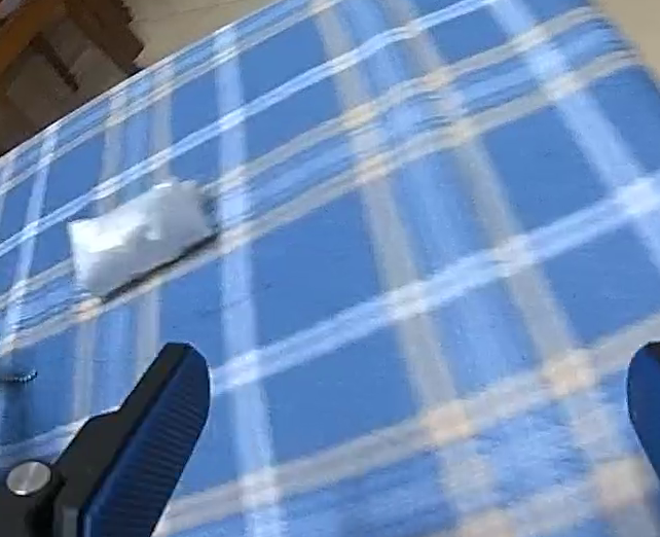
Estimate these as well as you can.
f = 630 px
* **lens-to-spot at pixel 283,403 distance:** 21.5 cm
* **farther from camera (the spot at pixel 316,533 vs the spot at pixel 284,264):** The spot at pixel 284,264
* **the spot at pixel 509,122 depth estimate:** 23.6 cm
* **closest between the spot at pixel 430,188 and the spot at pixel 217,140:** The spot at pixel 430,188
* **depth of the spot at pixel 177,507:** 21.1 cm
